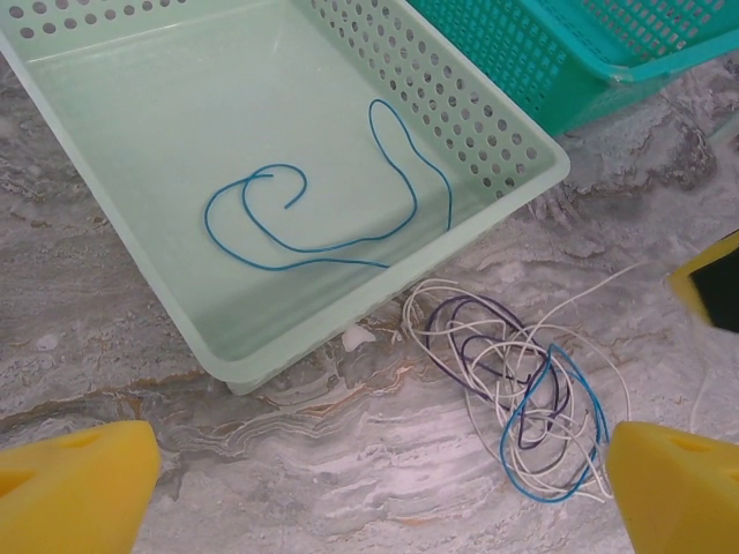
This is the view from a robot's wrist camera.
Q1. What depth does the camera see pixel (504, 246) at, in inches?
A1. About 14.0in

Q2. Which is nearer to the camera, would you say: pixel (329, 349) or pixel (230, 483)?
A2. Pixel (230, 483)

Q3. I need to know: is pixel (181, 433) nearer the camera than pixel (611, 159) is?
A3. Yes

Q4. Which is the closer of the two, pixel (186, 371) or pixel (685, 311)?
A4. Pixel (186, 371)

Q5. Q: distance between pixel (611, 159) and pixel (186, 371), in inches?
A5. About 16.1in

